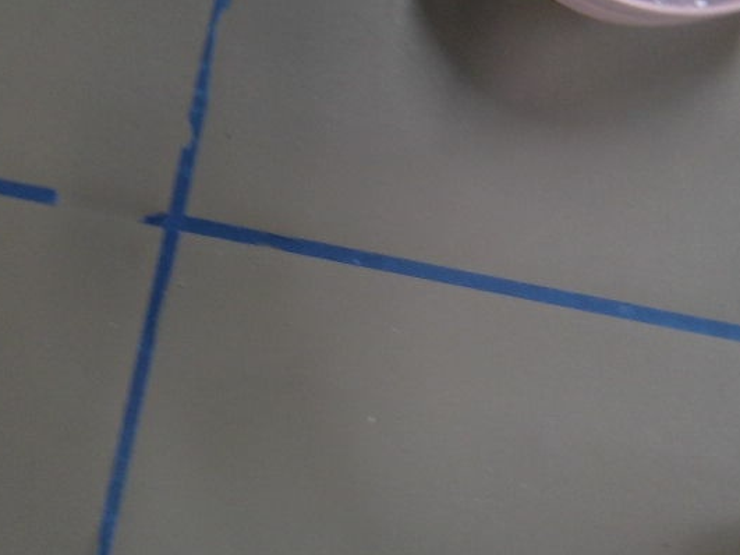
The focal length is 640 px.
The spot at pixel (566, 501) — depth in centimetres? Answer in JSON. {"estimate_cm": 39.6}
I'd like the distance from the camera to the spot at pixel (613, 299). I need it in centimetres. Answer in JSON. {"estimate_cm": 39.3}
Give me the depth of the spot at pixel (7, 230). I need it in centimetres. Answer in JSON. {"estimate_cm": 38.3}
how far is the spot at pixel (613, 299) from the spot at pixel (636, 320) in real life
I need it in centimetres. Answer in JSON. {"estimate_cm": 1.9}
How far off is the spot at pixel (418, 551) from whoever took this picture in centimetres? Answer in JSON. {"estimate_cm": 39.4}
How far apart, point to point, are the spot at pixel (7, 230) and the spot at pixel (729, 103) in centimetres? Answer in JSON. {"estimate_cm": 44.1}
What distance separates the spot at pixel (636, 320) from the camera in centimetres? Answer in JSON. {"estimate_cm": 39.4}
